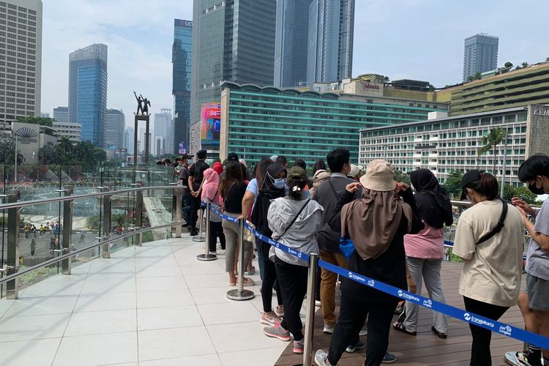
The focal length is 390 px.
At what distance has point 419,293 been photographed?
12.5 feet

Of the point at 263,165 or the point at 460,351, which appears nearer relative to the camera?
the point at 460,351

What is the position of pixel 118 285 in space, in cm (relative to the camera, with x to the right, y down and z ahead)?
(-203, 134, 507)

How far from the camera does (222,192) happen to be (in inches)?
205

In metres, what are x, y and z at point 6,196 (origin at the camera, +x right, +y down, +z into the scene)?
(-2.85, 0.14, 4.14)

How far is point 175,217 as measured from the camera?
8.35 metres

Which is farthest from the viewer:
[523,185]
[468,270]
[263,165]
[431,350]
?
[523,185]

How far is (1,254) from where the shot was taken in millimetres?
4043

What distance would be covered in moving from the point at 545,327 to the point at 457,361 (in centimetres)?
73

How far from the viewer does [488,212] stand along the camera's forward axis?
2666 mm

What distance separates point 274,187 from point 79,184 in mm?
3204

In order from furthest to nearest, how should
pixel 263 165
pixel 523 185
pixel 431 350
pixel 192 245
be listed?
pixel 523 185 > pixel 192 245 > pixel 263 165 > pixel 431 350

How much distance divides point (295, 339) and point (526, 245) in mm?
3746

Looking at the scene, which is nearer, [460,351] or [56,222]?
[460,351]

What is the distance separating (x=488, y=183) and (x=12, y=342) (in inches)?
159

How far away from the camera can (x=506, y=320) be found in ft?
13.9

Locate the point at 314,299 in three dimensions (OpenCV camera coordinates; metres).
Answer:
(0.29, 0.85, 2.85)

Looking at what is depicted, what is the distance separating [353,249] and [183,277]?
135 inches

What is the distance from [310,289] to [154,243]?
5571 mm

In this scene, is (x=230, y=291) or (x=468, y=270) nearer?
(x=468, y=270)

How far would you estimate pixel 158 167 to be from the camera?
27.8 ft

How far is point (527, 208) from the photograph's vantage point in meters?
3.03

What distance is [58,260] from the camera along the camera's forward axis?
4758 mm
